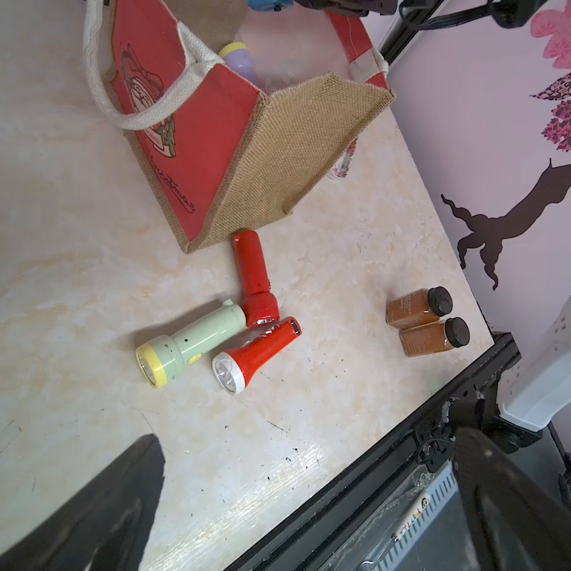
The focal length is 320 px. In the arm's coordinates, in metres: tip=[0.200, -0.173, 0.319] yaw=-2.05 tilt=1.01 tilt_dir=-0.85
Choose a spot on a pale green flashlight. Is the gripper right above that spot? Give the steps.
Pale green flashlight: at (191, 342)
Spot straight below the gripper: (159, 442)
Offset right in the picture ~ 0.011 m
Offset up in the picture ~ 0.092 m
Picture right, in the arm's axes = (cos(yaw), sin(yaw)) = (cos(-2.05), sin(-2.05)) = (-0.461, -0.887)
Picture up, in the arm's axes = (-sin(yaw), cos(yaw)) = (0.887, -0.461)
Move = offset right * picture right + offset up * picture up = 0.011 * (-0.461, -0.887) + 0.092 * (0.887, -0.461) = (0.077, -0.052) m
New position = tip + move = (0.200, -0.173) + (0.077, -0.052) = (0.277, -0.225) m
Distance to move = sqrt(0.077**2 + (-0.052)**2) = 0.093 m
Lined up (within 0.02 m)? 0.093 >= 0.02, so no
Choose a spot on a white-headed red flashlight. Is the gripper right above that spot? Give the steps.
White-headed red flashlight: at (255, 352)
Spot straight below the gripper: (159, 442)
Offset right in the picture ~ 0.084 m
Offset up in the picture ~ 0.090 m
Picture right, in the arm's axes = (cos(yaw), sin(yaw)) = (cos(-2.05), sin(-2.05)) = (-0.461, -0.887)
Picture up, in the arm's axes = (-sin(yaw), cos(yaw)) = (0.887, -0.461)
Move = offset right * picture right + offset up * picture up = 0.084 * (-0.461, -0.887) + 0.090 * (0.887, -0.461) = (0.041, -0.116) m
New position = tip + move = (0.200, -0.173) + (0.041, -0.116) = (0.241, -0.289) m
Distance to move = sqrt(0.041**2 + (-0.116)**2) = 0.123 m
Lined up (within 0.02 m)? 0.123 >= 0.02, so no
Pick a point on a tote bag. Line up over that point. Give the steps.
Tote bag: at (241, 148)
Spot straight below the gripper: (159, 442)
Offset right in the picture ~ 0.000 m
Offset up in the picture ~ 0.213 m
Picture right, in the arm's axes = (cos(yaw), sin(yaw)) = (cos(-2.05), sin(-2.05)) = (-0.461, -0.887)
Picture up, in the arm's axes = (-sin(yaw), cos(yaw)) = (0.887, -0.461)
Move = offset right * picture right + offset up * picture up = 0.000 * (-0.461, -0.887) + 0.213 * (0.887, -0.461) = (0.189, -0.098) m
New position = tip + move = (0.200, -0.173) + (0.189, -0.098) = (0.389, -0.271) m
Distance to move = sqrt(0.189**2 + (-0.098)**2) = 0.213 m
Lined up before moving (within 0.02 m)? 0.213 >= 0.02, so no
